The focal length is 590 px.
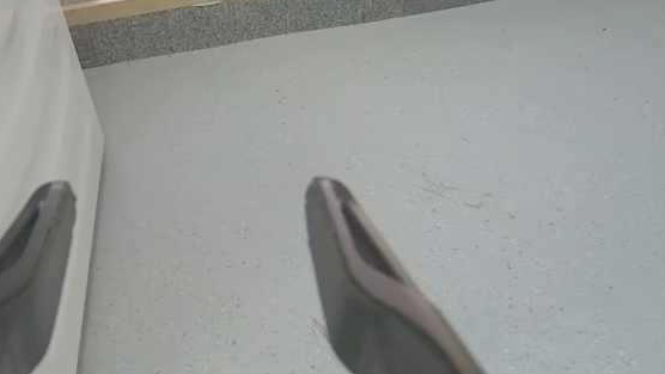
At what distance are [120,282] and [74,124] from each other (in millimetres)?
188

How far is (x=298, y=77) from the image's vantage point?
904 millimetres

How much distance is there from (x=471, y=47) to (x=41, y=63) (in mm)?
655

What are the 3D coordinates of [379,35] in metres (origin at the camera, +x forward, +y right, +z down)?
(0.975, 0.074, -0.246)

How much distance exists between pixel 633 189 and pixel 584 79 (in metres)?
0.206

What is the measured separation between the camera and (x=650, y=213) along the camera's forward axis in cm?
72.5

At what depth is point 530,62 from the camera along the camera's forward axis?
3.021 ft

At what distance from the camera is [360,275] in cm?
9.3

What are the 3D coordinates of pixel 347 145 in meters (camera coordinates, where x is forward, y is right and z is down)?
(0.797, 0.017, -0.055)

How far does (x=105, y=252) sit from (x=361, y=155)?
343 mm

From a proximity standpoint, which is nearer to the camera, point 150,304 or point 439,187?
point 150,304

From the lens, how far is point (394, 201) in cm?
73.4

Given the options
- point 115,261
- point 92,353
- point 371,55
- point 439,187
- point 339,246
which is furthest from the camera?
point 371,55

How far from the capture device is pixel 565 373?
23.43 inches

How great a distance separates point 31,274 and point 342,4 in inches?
37.20

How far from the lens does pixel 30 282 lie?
0.078 metres

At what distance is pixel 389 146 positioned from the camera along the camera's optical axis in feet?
2.619

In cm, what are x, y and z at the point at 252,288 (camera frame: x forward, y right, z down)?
(64.3, -8.6, 10.9)

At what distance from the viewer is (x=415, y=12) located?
1015 mm

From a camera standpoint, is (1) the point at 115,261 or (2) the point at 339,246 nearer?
(2) the point at 339,246

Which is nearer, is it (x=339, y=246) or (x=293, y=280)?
(x=339, y=246)

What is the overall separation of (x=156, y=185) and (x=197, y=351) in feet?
0.792

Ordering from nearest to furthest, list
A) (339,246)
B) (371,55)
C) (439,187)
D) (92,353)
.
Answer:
1. (339,246)
2. (92,353)
3. (439,187)
4. (371,55)
